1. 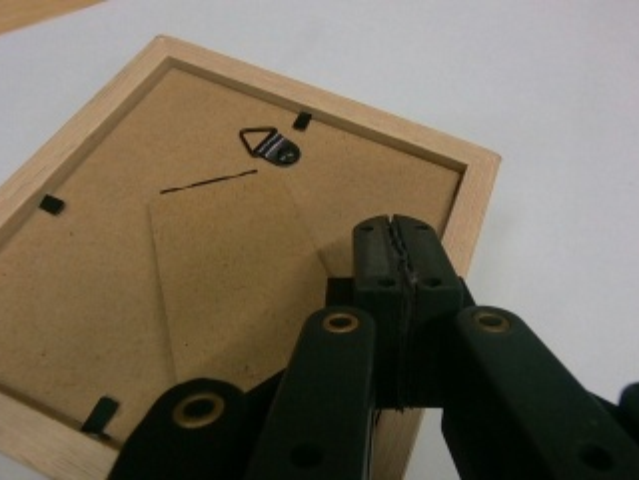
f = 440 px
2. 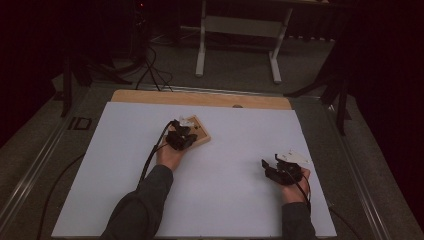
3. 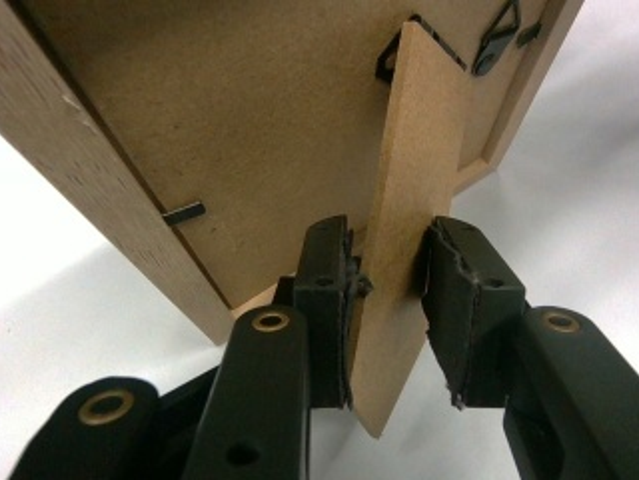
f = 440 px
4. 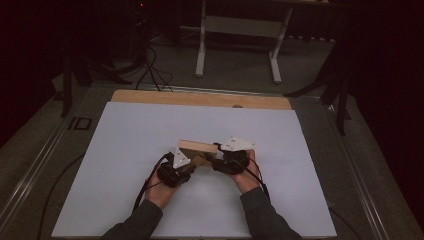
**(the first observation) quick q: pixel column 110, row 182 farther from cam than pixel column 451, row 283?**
Yes

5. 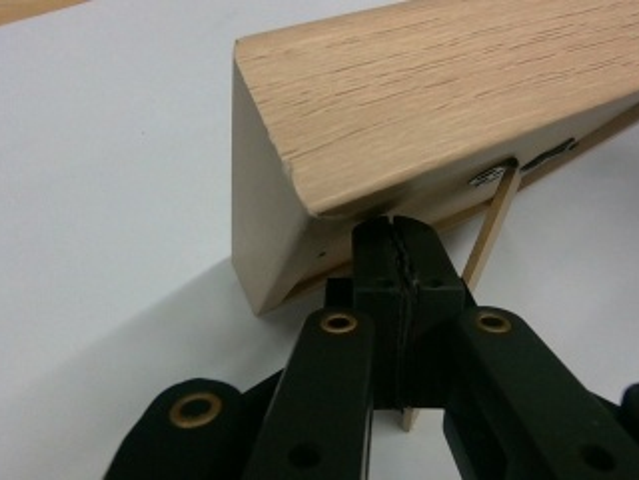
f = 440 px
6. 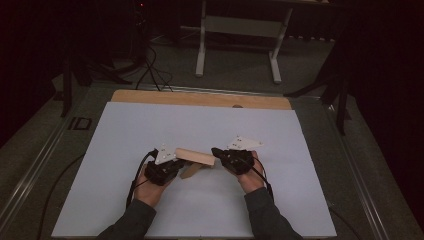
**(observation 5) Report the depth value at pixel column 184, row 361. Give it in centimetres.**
About 15.7cm.

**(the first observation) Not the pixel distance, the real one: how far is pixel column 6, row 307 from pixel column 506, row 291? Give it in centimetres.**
It's about 14.0cm.

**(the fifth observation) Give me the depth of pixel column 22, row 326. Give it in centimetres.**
Estimated at 16.5cm.

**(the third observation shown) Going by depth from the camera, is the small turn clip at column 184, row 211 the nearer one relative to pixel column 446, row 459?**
Yes

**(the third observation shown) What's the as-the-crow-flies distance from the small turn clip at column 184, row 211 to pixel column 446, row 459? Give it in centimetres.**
About 9.3cm.

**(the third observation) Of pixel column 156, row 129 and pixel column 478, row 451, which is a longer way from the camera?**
Pixel column 478, row 451 sits farther back.

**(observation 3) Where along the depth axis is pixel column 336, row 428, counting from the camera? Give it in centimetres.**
That's 12.2cm.

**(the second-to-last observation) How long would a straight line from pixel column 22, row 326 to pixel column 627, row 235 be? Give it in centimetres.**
Looks like 25.5cm.

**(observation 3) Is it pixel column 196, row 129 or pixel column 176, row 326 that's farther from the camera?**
pixel column 176, row 326

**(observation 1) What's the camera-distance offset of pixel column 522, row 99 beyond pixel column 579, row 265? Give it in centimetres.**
Close to 3.9cm.

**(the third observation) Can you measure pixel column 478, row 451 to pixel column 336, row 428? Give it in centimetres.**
Looks like 3.9cm.

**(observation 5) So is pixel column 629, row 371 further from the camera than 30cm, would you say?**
No

